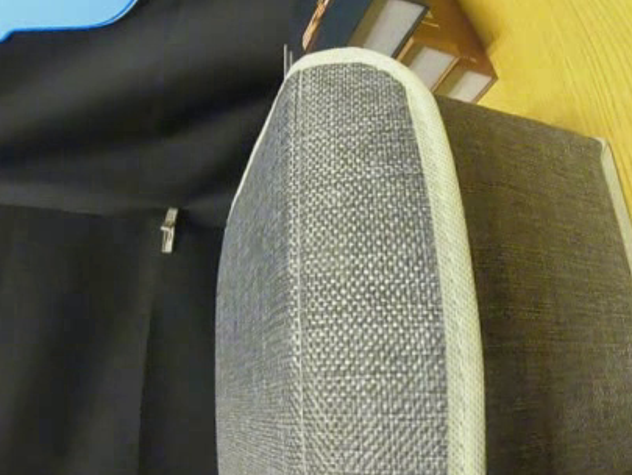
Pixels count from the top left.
1. Need depth of the grey fabric storage box lid at x=348, y=369 from the camera.
1: 0.21 m 2: 0.13 m 3: 0.33 m
2: 0.13 m
2. Guess how far the spot at x=305, y=377 is from the lens.
1: 0.13 m 2: 0.09 m
1: 0.13 m
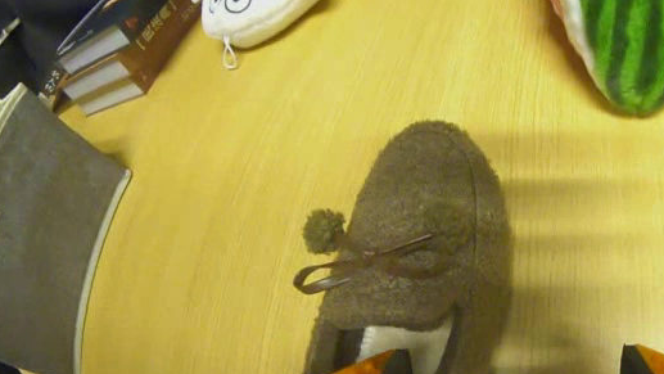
3. Need depth of the spot at x=573, y=255 from the camera.
1: 0.20 m 2: 0.42 m
1: 0.20 m
4. Guess how far the wooden table at x=637, y=276 is from the lens.
1: 0.13 m 2: 0.18 m
2: 0.18 m
